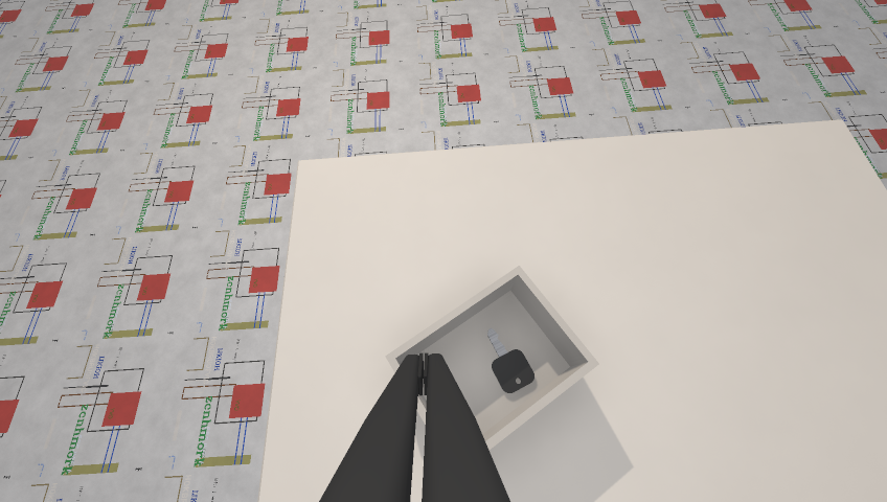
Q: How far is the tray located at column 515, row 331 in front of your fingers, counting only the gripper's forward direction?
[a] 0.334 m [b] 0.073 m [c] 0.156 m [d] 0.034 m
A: b
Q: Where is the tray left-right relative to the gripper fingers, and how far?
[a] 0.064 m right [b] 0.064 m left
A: a
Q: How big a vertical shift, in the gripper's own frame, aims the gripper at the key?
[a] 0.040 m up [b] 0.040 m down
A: b
